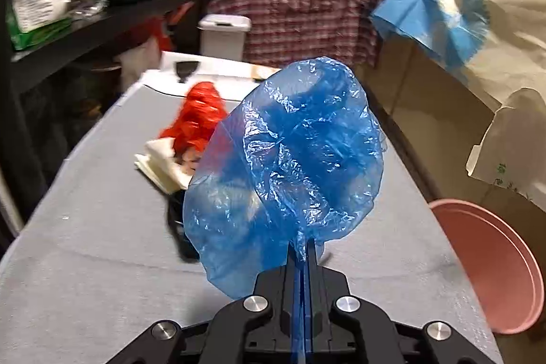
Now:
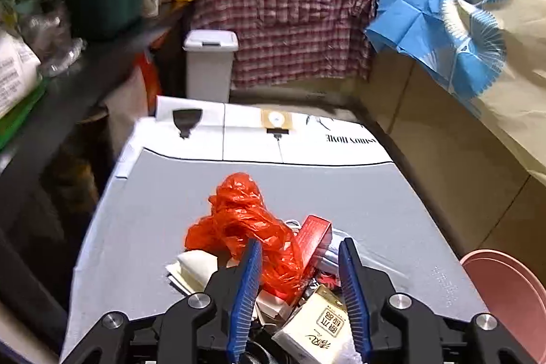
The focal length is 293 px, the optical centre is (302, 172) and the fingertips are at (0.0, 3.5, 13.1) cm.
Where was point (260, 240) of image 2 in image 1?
[209, 121]
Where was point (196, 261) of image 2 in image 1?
[160, 145]
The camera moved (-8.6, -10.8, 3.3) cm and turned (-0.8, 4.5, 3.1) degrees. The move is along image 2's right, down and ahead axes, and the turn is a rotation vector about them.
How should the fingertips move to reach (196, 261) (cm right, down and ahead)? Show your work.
In image 1: (160, 145)
Lens distortion: too large to triangulate
Depth by eye ≈ 24.8 cm
Right of the camera ≈ -9.7 cm
Down from the camera ≈ 8.2 cm
Offset = (right, down, depth) − fingertips = (-9.7, 8.2, 24.8) − (0.0, 3.5, 13.1) = (-9.7, 4.7, 11.7) cm
Would the fingertips close on that exact spot? no
